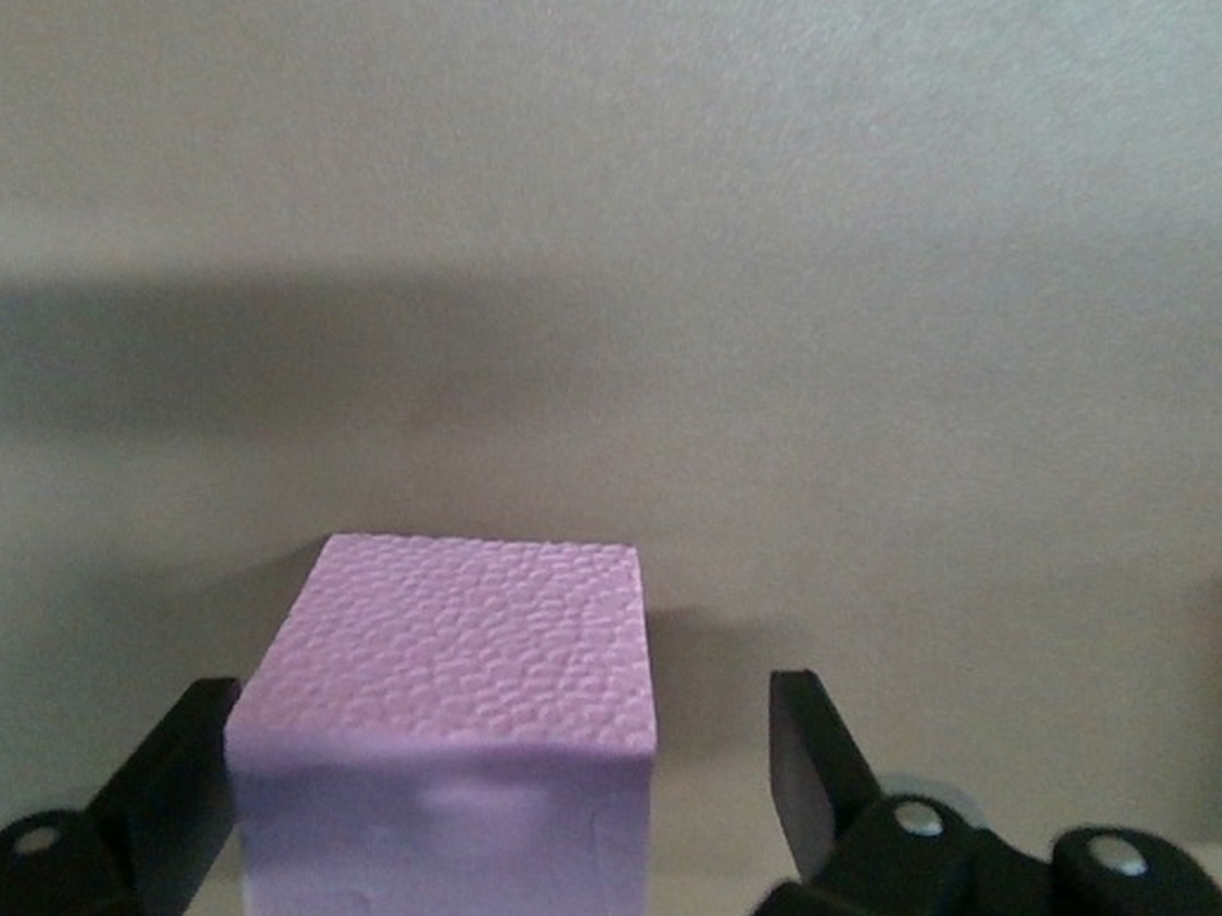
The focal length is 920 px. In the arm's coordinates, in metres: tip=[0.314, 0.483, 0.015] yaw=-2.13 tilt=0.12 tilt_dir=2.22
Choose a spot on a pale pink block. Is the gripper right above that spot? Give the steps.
Pale pink block: pixel (459, 675)
Going straight down, the gripper lands at: (510, 691)
Offset right in the picture ≈ -0.005 m
Offset up in the picture ≈ 0.018 m
Picture right, in the arm's axes = (cos(yaw), sin(yaw)) = (cos(-2.13), sin(-2.13)) = (-0.531, -0.848)
Picture up, in the arm's axes = (-sin(yaw), cos(yaw)) = (0.848, -0.531)
Move = offset right · picture right + offset up · picture up = -0.005 · (-0.531, -0.848) + 0.018 · (0.848, -0.531) = (0.018, -0.005) m
New position = tip + move = (0.314, 0.483) + (0.018, -0.005) = (0.332, 0.478) m
Distance to move = √(0.018² + (-0.005)²) = 0.019 m
Lined up (within 0.02 m)? 0.019 < 0.02, so yes
